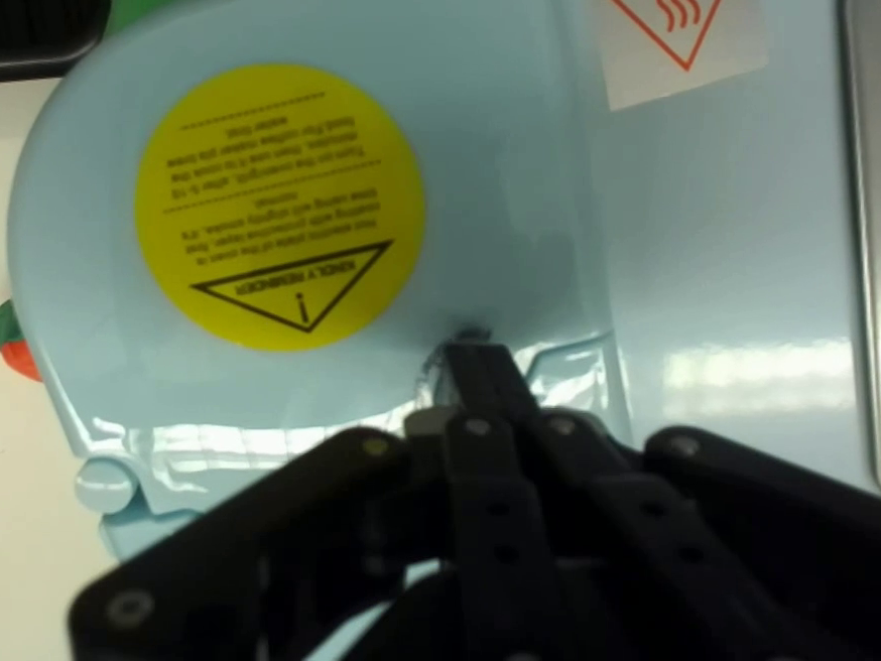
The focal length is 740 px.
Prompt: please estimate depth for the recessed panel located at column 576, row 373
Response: That's 17.9 centimeters.

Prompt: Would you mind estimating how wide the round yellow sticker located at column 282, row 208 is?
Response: Maybe 6.4 centimeters.

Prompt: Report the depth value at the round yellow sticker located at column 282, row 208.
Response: About 16.5 centimeters.

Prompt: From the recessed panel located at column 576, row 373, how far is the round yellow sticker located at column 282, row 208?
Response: It comes to 8.1 centimeters.

